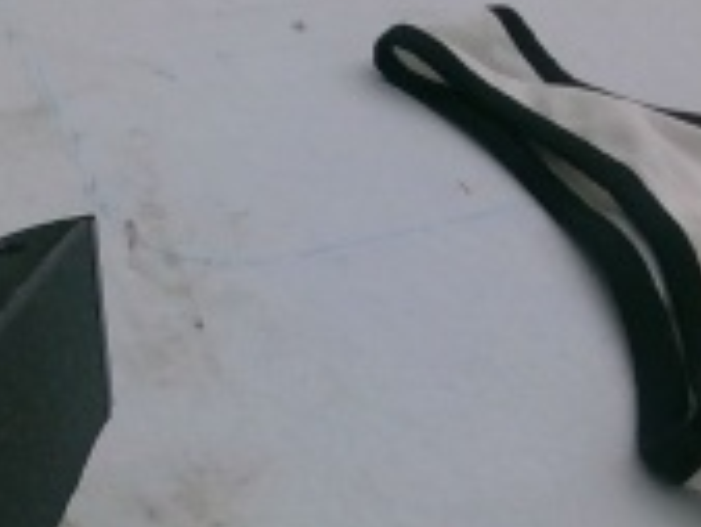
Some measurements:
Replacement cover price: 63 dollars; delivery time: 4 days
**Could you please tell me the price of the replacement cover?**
The replacement cover costs 63 dollars.

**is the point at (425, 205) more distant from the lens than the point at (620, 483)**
Yep.

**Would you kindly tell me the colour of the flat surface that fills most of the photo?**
Pale greyish white

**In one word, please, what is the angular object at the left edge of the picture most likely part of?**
Gripper

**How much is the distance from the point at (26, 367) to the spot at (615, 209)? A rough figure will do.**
About 178 millimeters.

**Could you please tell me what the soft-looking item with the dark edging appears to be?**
It appears to be a piece of fabric with dark trim.

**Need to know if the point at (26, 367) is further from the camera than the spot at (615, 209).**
Nope.

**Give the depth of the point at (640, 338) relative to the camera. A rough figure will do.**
About 197 millimeters.

